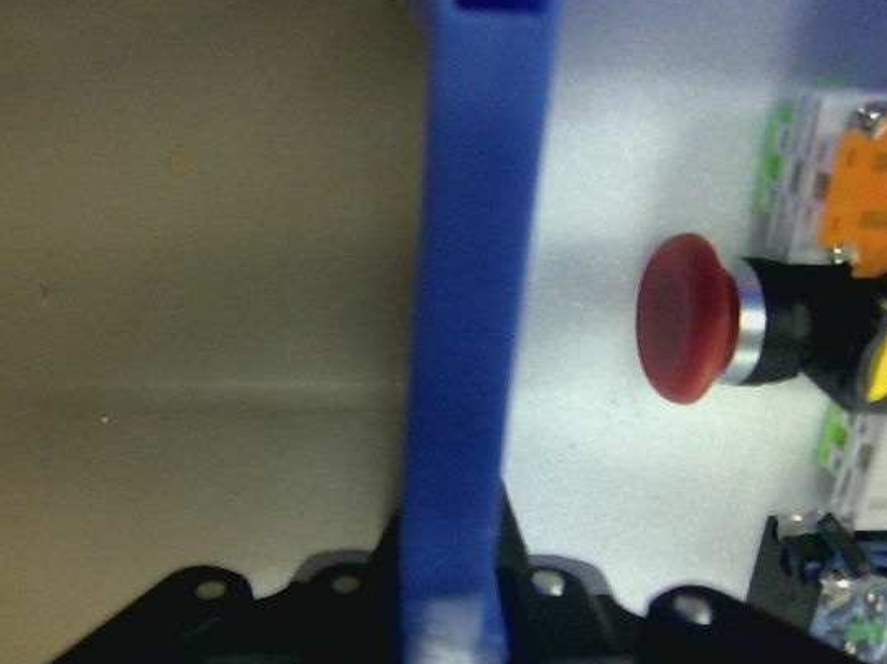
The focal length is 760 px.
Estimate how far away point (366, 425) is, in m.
0.230
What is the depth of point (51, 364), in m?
0.223
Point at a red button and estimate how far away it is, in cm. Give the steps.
Location: (685, 315)
Edge pixels: (686, 233), (686, 402)
Size in the image = 402 - 233 = 169 px
Physical size ≈ 3.6 cm
Distance from the camera = focal length · physical size / size in the image = 760 · 3.6 / 169 = 16.2 cm
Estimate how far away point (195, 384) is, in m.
0.227
